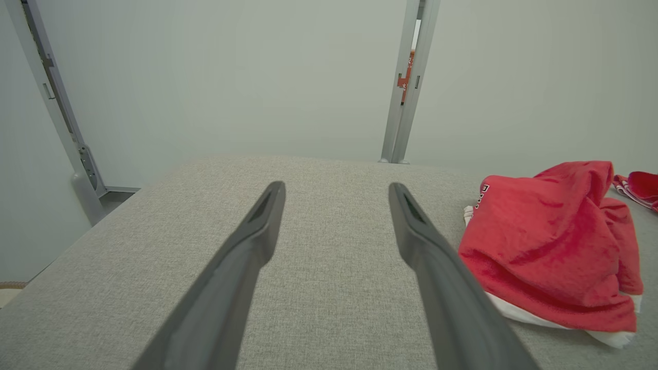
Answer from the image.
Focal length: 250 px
farther-by the point at (x=433, y=70) vs the point at (x=302, y=274):
444 millimeters
farther target (the point at (x=545, y=263), the point at (x=304, y=153)):
the point at (x=304, y=153)
the point at (x=438, y=149) observed depth:
800 millimeters
the point at (x=175, y=44) camera range:
659 millimeters
lens-to-point at (x=78, y=89) distance:
709 millimeters
